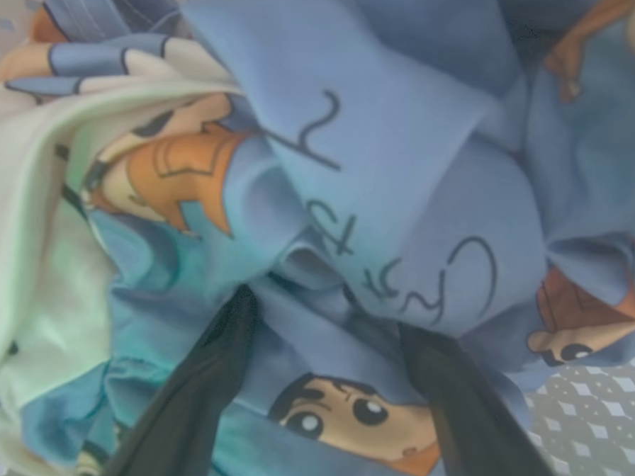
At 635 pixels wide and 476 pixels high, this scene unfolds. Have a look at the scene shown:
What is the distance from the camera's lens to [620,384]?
14.0 centimetres

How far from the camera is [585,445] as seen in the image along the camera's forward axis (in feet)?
0.46

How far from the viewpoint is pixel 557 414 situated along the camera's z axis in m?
0.15

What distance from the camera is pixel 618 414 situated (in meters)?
0.14

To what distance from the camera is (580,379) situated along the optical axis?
15.4 cm

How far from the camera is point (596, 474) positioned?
132 millimetres

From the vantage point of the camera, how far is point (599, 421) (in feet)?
0.47

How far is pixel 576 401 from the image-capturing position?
152 millimetres
